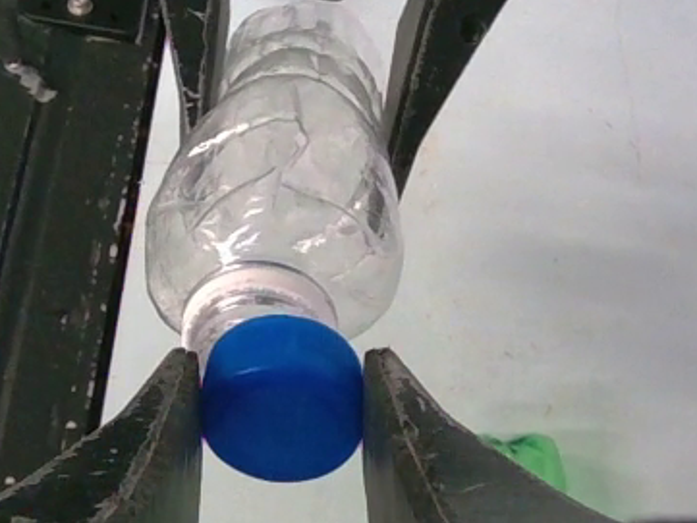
Question: So how far away from us is the spot at pixel column 62, row 467 in this picture?
Answer: 9.0 cm

Question: How far off is the spot at pixel column 53, row 93 from whoever took this picture?
Answer: 46.4 cm

Question: what's the real distance the spot at pixel column 192, row 313 to the spot at pixel column 45, row 147
Answer: 33.6 cm

Question: How distant is the spot at pixel column 53, row 93 from the spot at pixel column 62, row 467?
Answer: 41.6 cm

Question: The spot at pixel column 45, row 147 is how far from the camera?
Answer: 45.3 cm

Question: which one is more distant the spot at pixel column 192, row 313 or the spot at pixel column 111, row 220
Answer: the spot at pixel column 111, row 220

